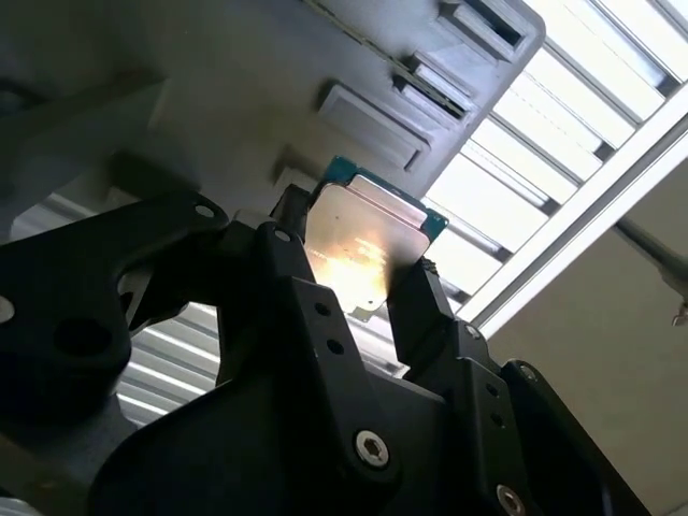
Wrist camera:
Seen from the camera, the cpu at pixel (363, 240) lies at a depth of fourteen centimetres.
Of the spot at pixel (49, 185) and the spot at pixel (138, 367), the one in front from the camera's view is the spot at pixel (49, 185).
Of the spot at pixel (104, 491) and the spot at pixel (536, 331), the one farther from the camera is the spot at pixel (536, 331).
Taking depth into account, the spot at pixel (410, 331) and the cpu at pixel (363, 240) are three centimetres apart.
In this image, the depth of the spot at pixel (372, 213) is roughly fourteen centimetres.
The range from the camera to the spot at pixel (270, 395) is seven centimetres.
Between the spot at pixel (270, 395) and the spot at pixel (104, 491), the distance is three centimetres.
